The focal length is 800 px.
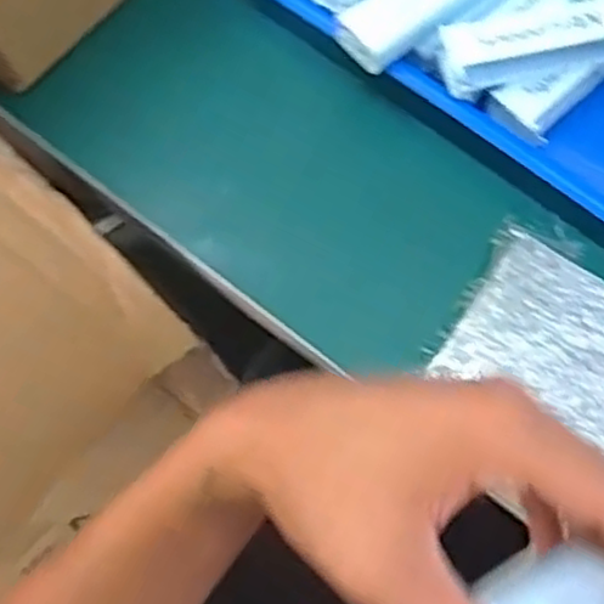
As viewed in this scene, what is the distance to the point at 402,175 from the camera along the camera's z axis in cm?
45.3

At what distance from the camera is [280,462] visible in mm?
288

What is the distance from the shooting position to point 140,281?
446 millimetres

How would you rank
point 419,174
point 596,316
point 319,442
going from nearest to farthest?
point 319,442, point 596,316, point 419,174

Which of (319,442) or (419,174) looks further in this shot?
(419,174)

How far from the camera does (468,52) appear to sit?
406mm

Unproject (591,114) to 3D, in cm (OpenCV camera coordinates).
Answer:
(16.7, -10.7, 43.6)

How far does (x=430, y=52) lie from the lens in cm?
44.1

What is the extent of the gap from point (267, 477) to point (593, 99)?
0.292 metres

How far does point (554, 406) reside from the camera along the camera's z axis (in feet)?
1.275

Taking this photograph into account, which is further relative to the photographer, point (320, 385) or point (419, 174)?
point (419, 174)

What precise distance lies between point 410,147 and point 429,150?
11mm

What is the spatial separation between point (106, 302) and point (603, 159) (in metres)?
0.276

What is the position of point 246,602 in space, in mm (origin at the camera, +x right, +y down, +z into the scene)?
(-30, 187, 562)

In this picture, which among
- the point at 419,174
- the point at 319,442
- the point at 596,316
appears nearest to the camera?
the point at 319,442

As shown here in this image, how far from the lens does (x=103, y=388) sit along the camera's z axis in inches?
18.01

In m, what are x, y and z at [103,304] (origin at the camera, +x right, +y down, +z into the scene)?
(-0.098, -0.001, 0.442)

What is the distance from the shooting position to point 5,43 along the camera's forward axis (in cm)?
44.9

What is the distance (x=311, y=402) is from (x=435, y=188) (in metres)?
0.194

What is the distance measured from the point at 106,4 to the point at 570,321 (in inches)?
12.87

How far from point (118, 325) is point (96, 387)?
0.112 ft

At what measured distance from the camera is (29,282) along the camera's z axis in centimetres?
42.0
